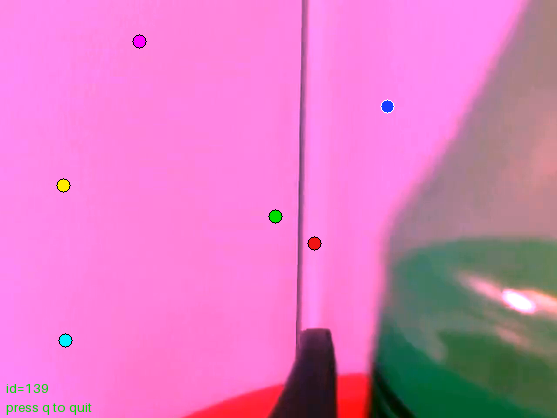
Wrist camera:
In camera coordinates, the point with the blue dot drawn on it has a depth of 23.5 cm.
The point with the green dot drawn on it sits 23.5 cm from the camera.
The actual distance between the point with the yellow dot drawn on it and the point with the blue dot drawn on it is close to 13.7 cm.
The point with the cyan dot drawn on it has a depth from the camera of 21.3 cm.
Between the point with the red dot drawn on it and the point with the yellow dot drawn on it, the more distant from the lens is the point with the red dot drawn on it.
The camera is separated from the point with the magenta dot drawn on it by 19.3 cm.
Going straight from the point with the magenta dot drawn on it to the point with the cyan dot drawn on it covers 11.9 cm.
